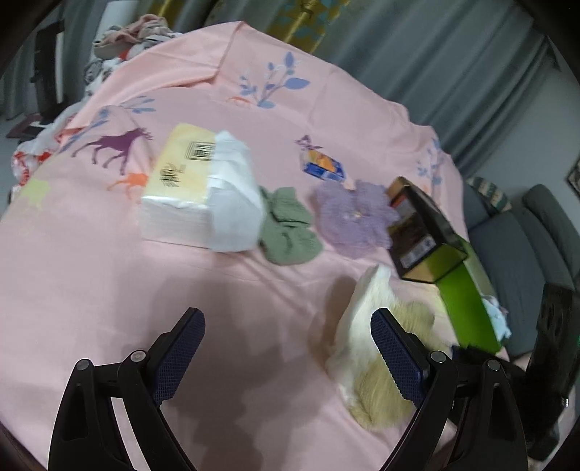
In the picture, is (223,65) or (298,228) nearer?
(298,228)

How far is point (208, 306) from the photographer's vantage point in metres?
0.156

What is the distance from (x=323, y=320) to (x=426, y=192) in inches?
25.93

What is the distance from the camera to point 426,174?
0.620 meters

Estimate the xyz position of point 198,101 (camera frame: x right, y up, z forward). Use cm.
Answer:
(-17.4, 28.7, 34.4)

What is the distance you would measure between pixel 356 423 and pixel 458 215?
0.841 m

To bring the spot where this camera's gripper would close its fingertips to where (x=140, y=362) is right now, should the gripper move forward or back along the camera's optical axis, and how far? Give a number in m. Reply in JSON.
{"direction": "back", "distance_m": 0.070}

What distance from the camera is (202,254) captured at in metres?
0.180

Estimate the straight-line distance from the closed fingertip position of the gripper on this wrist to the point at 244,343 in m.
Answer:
0.051

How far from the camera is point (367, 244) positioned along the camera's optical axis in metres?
0.268

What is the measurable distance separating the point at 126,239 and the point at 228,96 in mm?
430

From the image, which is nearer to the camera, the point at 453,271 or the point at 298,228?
the point at 298,228

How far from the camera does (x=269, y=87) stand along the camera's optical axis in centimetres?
45.3

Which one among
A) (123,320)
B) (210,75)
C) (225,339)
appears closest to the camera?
(123,320)

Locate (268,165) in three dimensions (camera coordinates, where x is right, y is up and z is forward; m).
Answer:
(-0.028, 0.124, 0.315)

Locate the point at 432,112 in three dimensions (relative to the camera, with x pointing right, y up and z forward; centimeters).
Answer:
(78.7, 73.8, 85.8)

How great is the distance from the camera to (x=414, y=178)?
24.33 inches

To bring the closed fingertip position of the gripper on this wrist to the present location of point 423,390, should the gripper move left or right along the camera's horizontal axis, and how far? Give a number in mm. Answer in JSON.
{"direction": "right", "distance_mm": 48}

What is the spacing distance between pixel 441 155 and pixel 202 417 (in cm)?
91.9

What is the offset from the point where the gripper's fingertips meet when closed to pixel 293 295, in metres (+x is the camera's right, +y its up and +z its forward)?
(0.005, -0.007, 0.069)

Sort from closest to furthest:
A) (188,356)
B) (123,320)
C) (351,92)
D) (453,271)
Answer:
1. (188,356)
2. (123,320)
3. (453,271)
4. (351,92)

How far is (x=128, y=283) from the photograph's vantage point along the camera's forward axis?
0.431ft

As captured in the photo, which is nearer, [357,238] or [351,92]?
[357,238]

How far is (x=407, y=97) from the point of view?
836mm

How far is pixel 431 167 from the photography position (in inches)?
24.15

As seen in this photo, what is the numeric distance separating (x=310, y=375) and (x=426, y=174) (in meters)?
0.734

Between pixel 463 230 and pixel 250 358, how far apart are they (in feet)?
2.880
